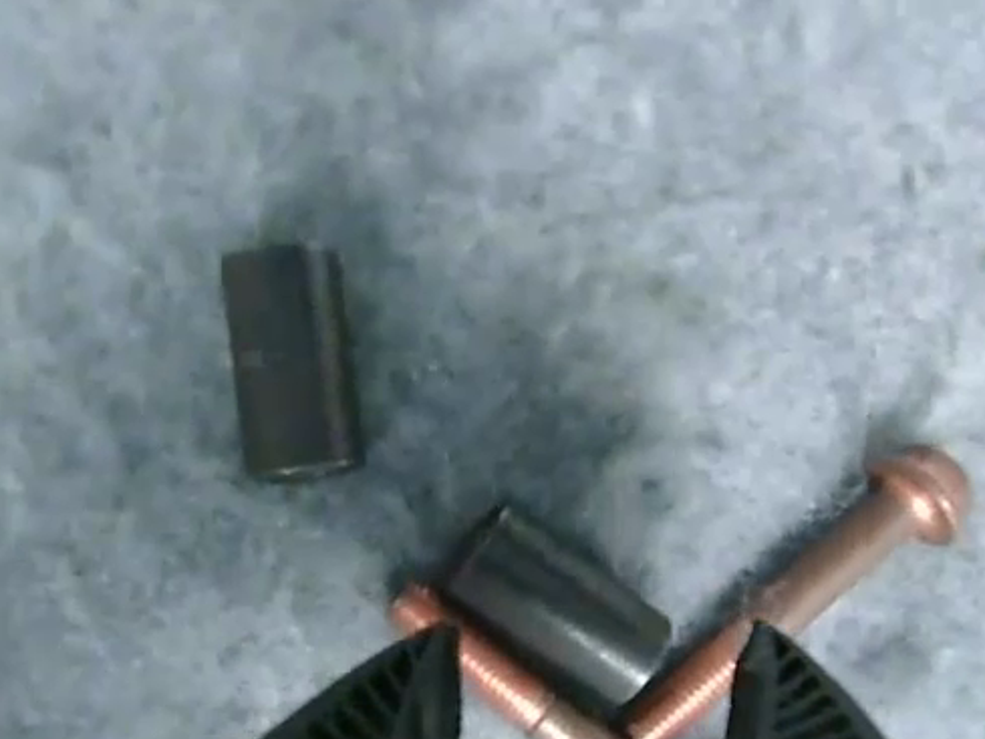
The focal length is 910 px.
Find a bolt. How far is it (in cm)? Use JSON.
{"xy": [917, 500], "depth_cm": 16.6}
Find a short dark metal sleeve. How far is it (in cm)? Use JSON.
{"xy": [285, 303], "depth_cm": 13.8}
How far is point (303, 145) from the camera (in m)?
0.154
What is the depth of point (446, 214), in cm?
16.0
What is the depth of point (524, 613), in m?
0.146
